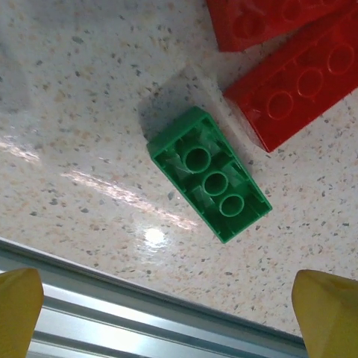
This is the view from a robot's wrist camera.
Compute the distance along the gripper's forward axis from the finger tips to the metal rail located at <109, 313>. 0.058 m
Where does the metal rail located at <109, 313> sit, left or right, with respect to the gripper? left
